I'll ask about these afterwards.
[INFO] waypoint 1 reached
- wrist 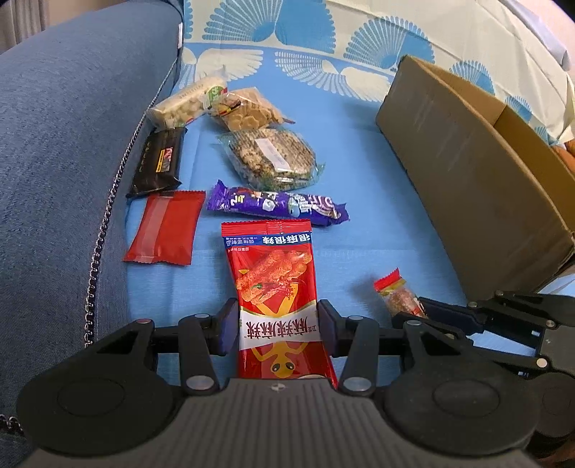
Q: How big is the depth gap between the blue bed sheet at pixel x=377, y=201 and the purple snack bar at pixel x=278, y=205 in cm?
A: 5.9 centimetres
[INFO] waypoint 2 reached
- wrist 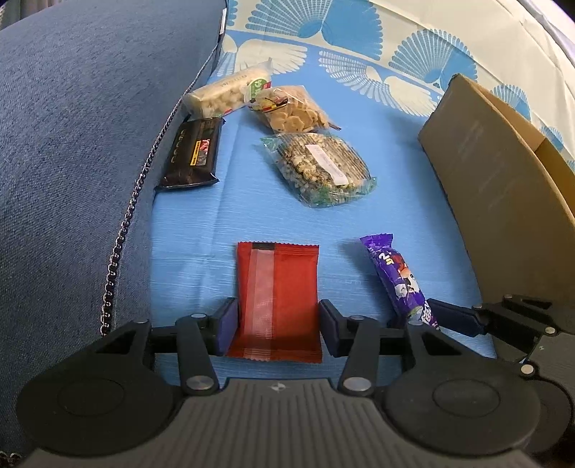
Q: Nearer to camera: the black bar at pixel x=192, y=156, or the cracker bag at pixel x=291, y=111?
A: the black bar
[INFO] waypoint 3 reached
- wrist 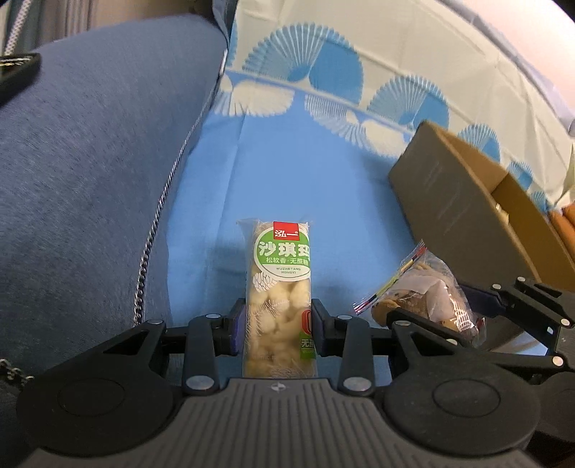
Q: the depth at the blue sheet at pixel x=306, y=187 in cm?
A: 35.1 centimetres
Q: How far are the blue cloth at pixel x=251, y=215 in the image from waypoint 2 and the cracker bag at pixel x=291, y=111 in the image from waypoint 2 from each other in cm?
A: 13.0 centimetres
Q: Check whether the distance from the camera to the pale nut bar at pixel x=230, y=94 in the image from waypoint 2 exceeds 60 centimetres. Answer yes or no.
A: no
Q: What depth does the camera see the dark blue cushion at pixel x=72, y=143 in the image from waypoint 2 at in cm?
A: 8.4 centimetres
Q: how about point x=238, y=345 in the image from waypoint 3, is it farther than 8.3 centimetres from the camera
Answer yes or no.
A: yes
